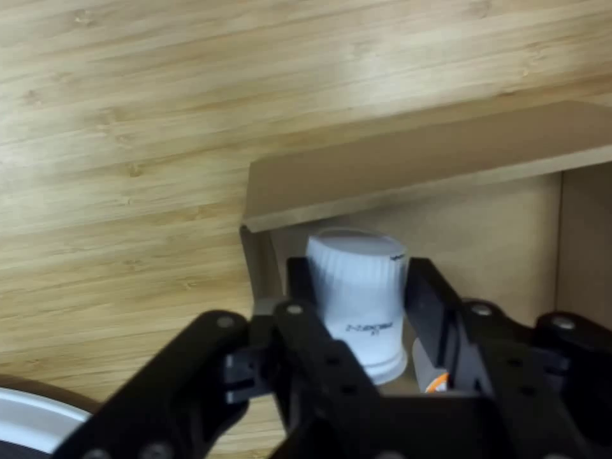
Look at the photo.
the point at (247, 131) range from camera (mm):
218
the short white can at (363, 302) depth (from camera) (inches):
6.4
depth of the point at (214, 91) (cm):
21.0
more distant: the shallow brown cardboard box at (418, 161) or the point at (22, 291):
point at (22, 291)
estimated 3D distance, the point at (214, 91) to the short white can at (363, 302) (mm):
117
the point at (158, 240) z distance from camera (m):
0.239
